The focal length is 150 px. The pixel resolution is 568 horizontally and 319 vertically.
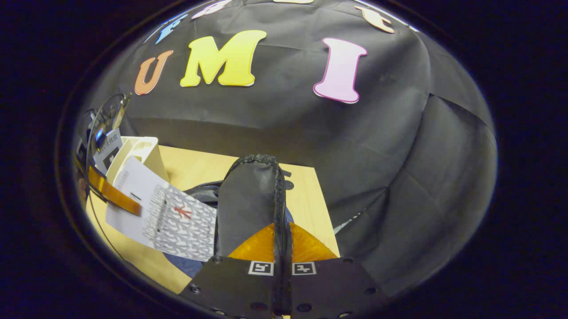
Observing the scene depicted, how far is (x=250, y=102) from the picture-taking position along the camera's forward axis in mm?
466

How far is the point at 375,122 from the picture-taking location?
456 mm

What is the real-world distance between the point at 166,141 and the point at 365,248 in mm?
1323

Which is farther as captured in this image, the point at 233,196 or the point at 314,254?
the point at 233,196

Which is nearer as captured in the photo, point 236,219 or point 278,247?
point 278,247

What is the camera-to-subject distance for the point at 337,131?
20.17 inches

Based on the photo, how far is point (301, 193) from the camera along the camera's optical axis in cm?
53.7

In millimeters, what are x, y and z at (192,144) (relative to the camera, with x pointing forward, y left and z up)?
(617, 435, 162)

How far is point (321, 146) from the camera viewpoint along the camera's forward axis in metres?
0.570

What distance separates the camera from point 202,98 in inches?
18.07

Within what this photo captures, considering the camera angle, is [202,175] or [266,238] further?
[202,175]

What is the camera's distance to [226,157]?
65.3cm

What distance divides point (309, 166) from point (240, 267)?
0.625 metres

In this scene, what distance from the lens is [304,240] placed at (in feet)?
0.351

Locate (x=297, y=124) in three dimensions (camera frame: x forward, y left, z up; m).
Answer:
(0.511, -0.064, 0.207)

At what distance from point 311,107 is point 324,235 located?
0.483 metres

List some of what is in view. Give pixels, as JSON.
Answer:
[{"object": "bookshelf", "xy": [137, 153]}]

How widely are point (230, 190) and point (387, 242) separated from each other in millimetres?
769
